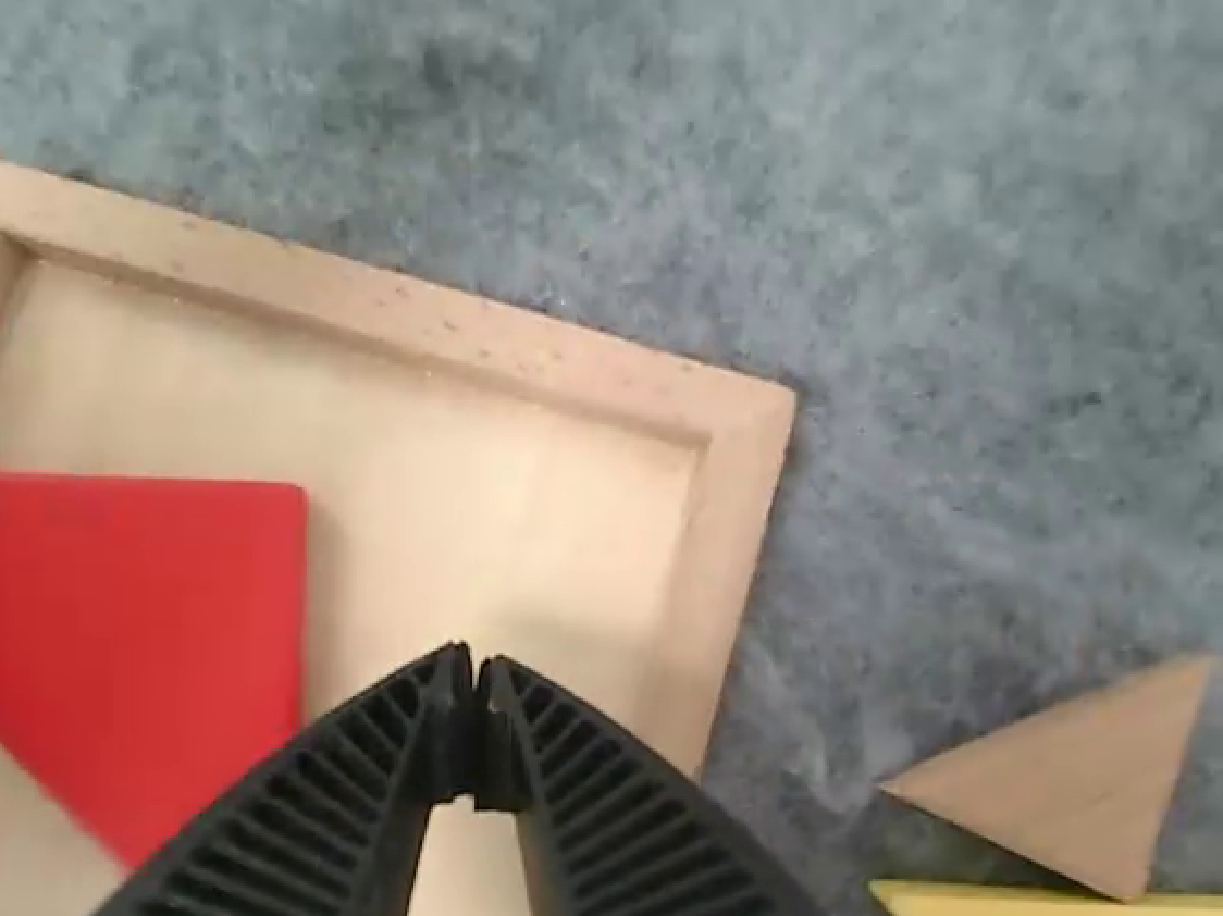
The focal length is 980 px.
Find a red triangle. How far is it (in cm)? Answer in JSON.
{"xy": [72, 632], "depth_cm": 12.7}
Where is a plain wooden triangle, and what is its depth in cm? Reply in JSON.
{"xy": [1071, 771], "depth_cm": 12.5}
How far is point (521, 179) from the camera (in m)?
0.147
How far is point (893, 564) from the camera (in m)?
0.138
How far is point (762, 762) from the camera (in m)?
0.134
